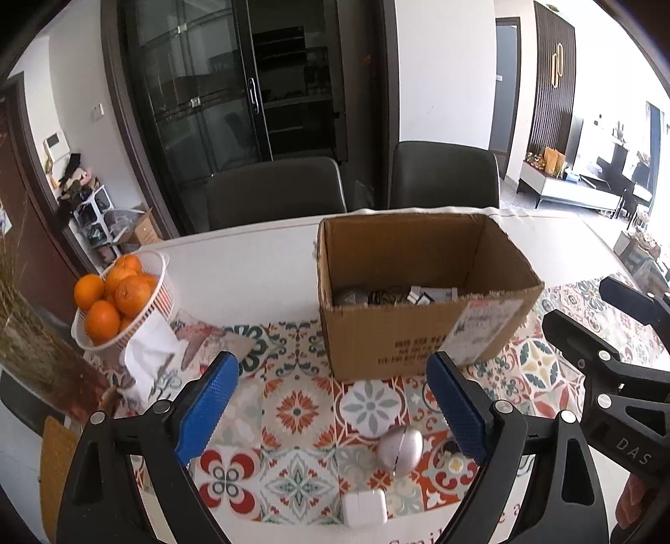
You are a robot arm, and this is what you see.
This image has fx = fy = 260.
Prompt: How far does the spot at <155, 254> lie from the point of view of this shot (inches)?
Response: 17.5 inches from the camera.

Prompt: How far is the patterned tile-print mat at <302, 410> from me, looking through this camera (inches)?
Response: The camera is 11.8 inches from the patterned tile-print mat at <302, 410>.

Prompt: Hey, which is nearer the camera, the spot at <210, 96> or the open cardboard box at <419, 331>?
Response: The open cardboard box at <419, 331> is nearer the lens.

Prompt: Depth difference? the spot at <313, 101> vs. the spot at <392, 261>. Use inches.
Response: Roughly 85.6 inches.

